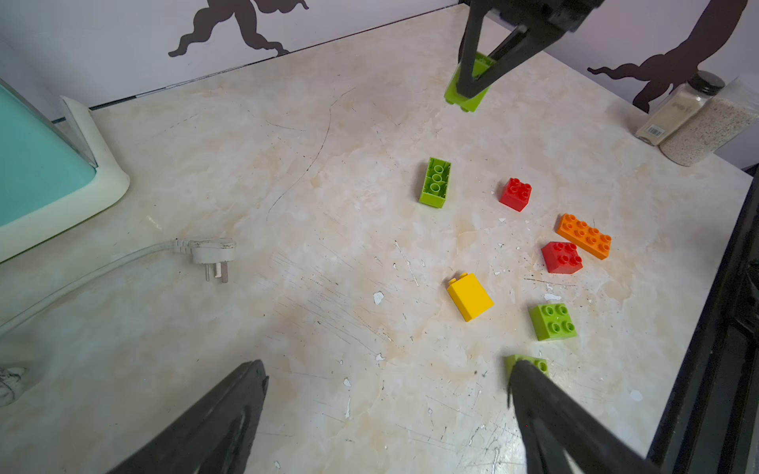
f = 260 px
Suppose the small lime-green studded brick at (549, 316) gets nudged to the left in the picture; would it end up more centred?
yes
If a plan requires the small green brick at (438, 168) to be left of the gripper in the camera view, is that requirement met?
no
